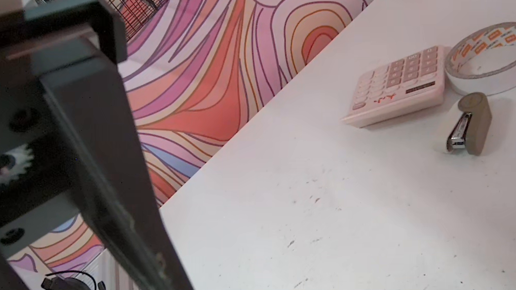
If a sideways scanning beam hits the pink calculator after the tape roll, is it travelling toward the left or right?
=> left
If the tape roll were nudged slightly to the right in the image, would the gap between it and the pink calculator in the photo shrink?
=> no
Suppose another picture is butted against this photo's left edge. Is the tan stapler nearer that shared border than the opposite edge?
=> no
